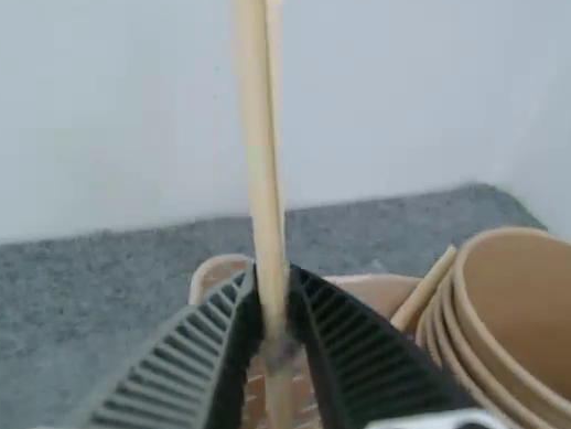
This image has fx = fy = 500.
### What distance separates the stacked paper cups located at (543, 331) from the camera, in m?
0.182 m.

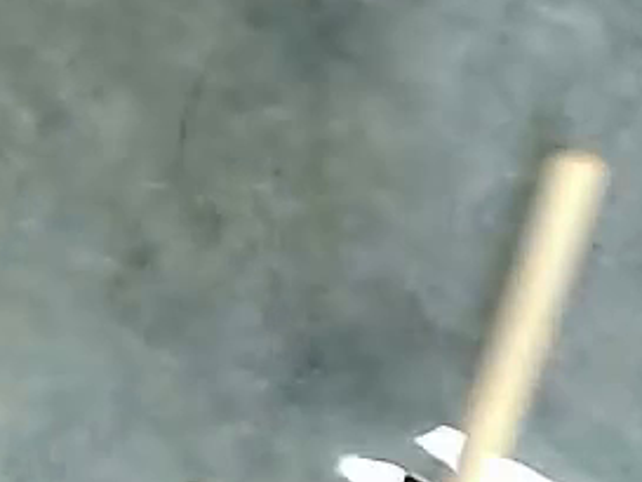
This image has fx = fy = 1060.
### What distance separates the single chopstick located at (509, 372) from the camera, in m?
0.141 m.

